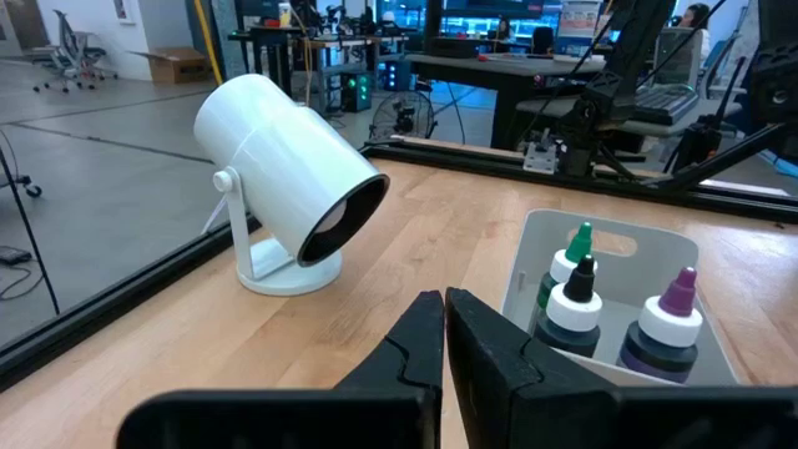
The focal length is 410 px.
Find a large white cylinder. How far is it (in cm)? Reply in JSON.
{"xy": [314, 187], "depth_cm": 31.8}
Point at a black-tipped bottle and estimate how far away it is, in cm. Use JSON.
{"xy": [566, 329], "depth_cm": 22.7}
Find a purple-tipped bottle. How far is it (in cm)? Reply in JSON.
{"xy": [657, 349], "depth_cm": 21.9}
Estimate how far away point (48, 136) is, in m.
3.537
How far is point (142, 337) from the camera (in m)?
0.324
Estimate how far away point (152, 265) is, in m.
0.390
